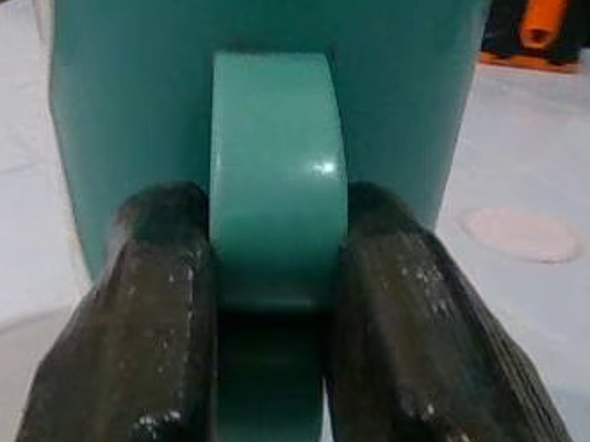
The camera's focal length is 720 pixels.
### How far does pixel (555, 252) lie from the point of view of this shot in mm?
309 mm

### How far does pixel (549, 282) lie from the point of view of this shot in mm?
286 mm

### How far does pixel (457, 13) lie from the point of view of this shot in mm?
110 mm

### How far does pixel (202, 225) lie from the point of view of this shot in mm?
81 mm

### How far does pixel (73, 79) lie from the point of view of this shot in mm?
110 mm

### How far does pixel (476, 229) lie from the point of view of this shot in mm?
319 mm

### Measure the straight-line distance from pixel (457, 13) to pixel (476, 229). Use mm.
218 mm

